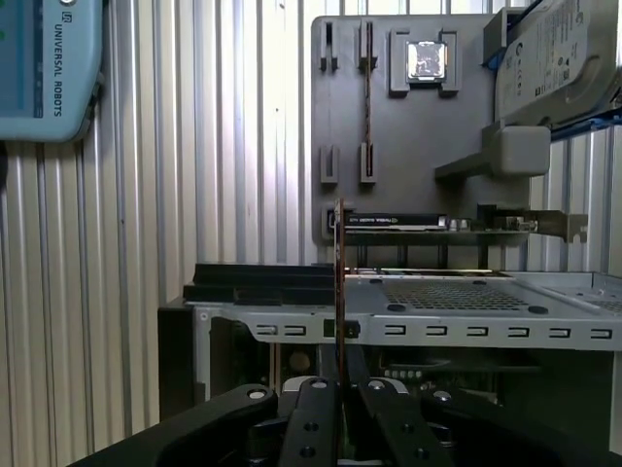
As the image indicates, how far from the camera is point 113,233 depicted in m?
0.378

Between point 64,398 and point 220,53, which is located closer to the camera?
point 220,53

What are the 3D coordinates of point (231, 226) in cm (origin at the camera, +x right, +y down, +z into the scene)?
(-7.8, -1.2, 37.5)

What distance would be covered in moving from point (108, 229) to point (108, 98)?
0.127 meters

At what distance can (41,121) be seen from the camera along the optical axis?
33.6cm

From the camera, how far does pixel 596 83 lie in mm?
230

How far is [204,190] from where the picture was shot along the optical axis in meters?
0.373

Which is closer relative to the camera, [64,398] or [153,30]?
[153,30]

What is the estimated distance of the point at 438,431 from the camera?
9.8 cm

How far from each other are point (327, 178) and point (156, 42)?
0.697ft

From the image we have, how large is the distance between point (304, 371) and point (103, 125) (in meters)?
0.308

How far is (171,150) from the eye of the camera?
0.371 metres

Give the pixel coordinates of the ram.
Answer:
[338,283]

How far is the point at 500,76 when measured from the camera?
33.9 centimetres

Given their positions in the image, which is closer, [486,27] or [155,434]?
[155,434]

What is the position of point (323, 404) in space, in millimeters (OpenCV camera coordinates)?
(3, 44, 101)

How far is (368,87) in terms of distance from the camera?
354mm

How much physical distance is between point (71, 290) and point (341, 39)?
0.361 m
